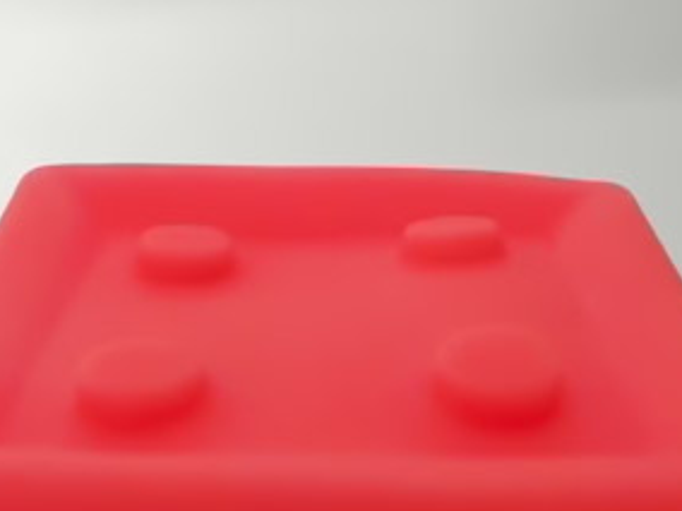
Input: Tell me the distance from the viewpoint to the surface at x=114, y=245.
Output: 9.2 cm
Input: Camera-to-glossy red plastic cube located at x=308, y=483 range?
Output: 6.4 cm
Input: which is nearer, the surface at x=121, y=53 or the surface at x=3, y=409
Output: The surface at x=3, y=409
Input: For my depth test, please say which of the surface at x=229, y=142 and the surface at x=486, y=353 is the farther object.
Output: The surface at x=229, y=142
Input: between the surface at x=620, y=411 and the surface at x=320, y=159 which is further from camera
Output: The surface at x=320, y=159
